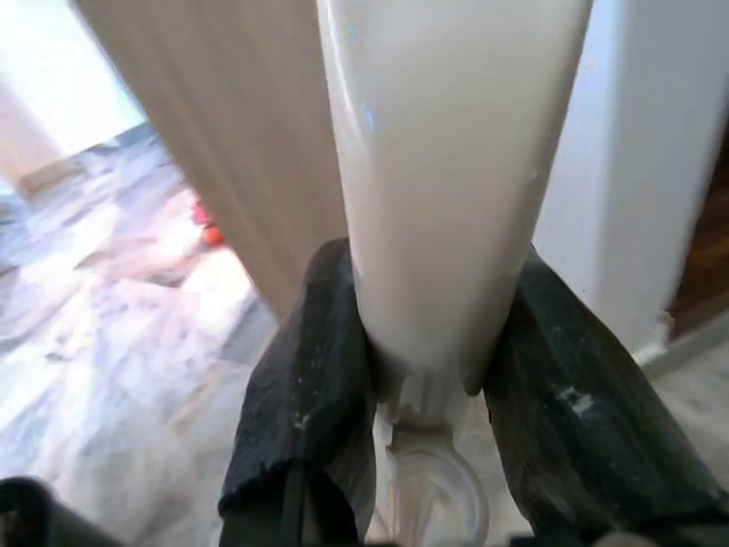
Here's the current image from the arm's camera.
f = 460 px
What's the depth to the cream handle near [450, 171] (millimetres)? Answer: Somewhere near 85 millimetres.
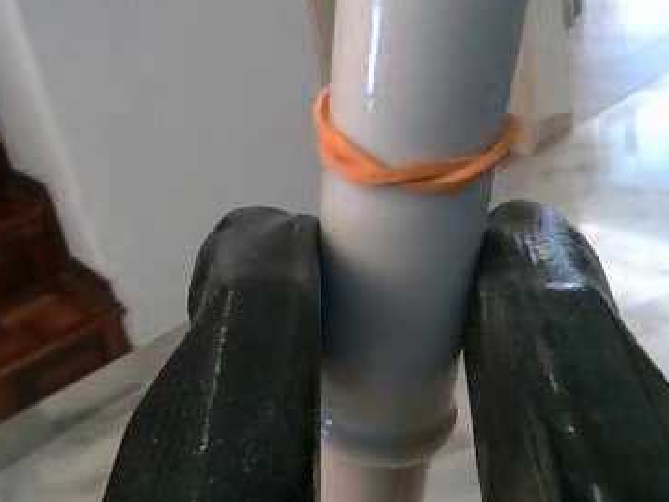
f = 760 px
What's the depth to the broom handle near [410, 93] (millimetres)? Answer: Somewhere near 78 millimetres.
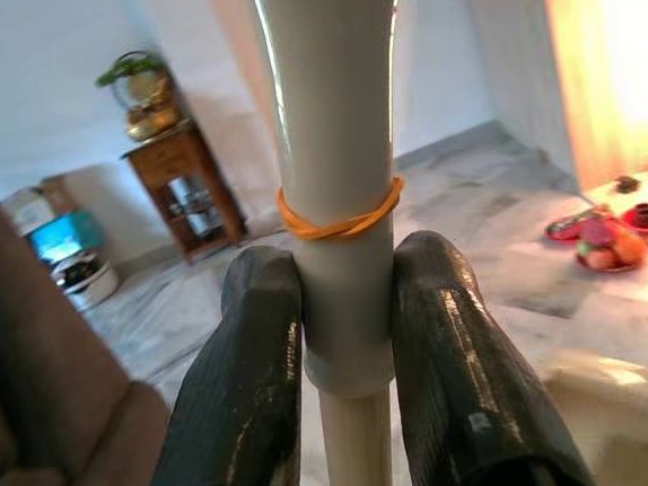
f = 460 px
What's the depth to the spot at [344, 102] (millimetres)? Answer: Somewhere near 69 millimetres.
